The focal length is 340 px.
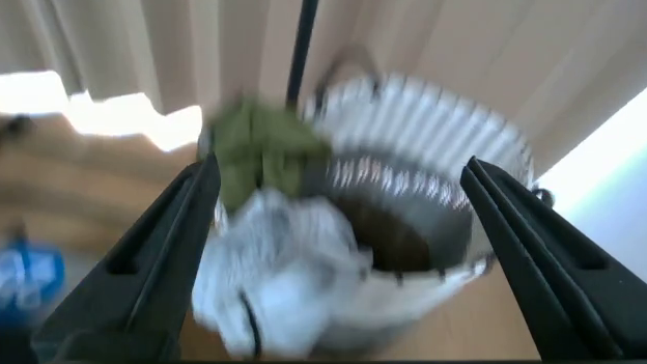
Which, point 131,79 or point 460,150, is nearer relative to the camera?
point 460,150

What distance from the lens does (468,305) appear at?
0.861 m

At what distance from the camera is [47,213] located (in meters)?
0.745

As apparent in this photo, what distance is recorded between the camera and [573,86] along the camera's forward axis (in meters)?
0.814

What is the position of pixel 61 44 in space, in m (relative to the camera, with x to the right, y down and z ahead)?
(-0.622, -0.328, 0.780)

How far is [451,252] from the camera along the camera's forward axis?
66.8cm

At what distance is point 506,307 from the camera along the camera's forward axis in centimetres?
88.8

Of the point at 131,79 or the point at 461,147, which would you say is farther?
the point at 131,79

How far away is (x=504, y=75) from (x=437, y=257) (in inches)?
20.30

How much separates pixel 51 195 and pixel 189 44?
48.4 centimetres

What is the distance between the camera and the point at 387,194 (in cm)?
77.7

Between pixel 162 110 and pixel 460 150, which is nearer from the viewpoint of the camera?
pixel 460 150

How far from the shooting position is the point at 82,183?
0.808m

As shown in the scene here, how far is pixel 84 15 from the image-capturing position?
0.734m

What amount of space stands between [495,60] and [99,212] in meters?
1.033

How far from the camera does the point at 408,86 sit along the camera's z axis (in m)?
0.642

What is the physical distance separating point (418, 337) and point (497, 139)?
18.82 inches

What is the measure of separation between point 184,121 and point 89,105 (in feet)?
0.826

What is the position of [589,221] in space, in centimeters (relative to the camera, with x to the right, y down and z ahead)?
(67.8, 10.1, 85.9)

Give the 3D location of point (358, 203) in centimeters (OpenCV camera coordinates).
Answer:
(8.0, 5.1, 78.6)

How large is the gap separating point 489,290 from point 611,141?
1.552ft
